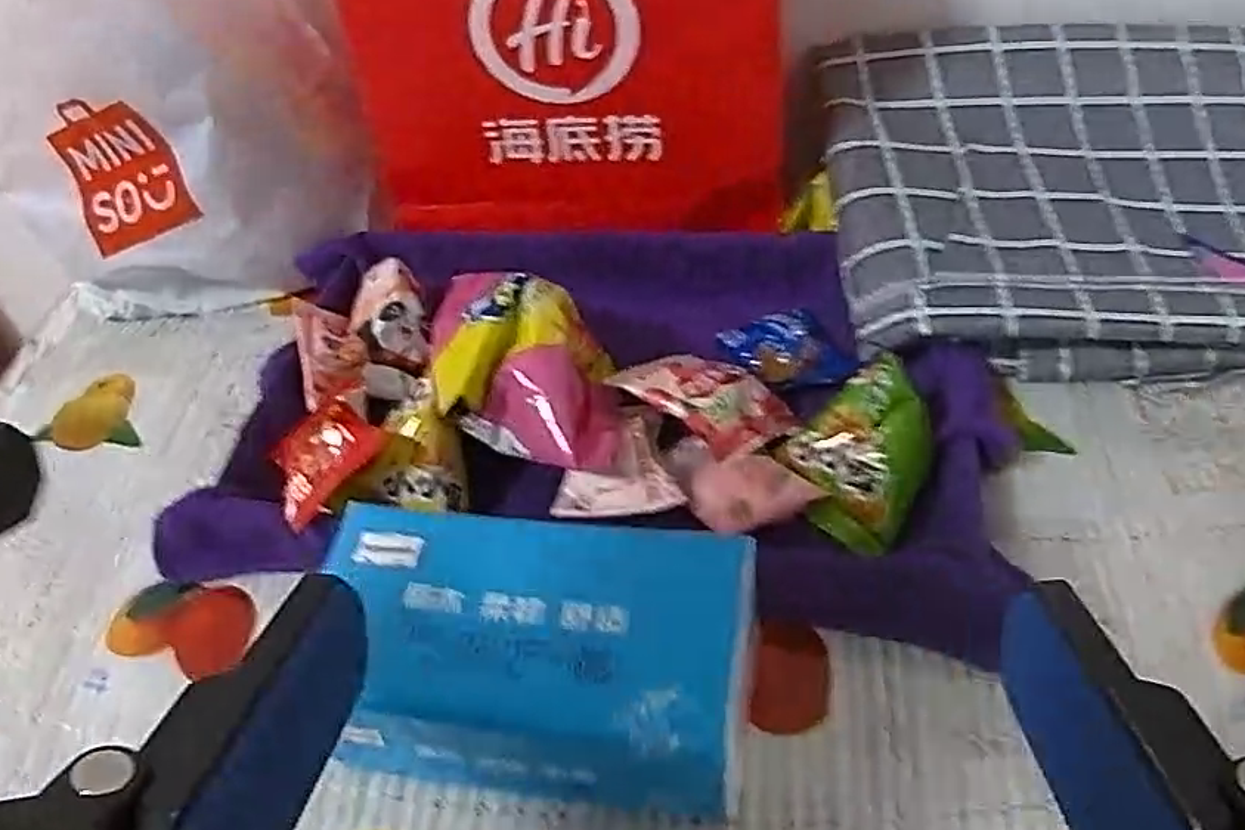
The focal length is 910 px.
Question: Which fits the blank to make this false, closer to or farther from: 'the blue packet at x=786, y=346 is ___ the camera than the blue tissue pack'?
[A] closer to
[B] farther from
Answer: A

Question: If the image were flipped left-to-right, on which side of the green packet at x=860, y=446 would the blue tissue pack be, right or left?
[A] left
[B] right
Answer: B

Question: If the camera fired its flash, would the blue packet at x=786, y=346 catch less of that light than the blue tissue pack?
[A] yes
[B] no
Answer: A

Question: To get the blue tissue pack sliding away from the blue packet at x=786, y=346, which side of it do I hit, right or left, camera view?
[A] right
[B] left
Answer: A

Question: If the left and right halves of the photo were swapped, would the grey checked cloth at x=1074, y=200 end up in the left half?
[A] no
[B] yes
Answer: B

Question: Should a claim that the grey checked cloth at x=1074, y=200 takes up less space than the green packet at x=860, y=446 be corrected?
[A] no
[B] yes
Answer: B

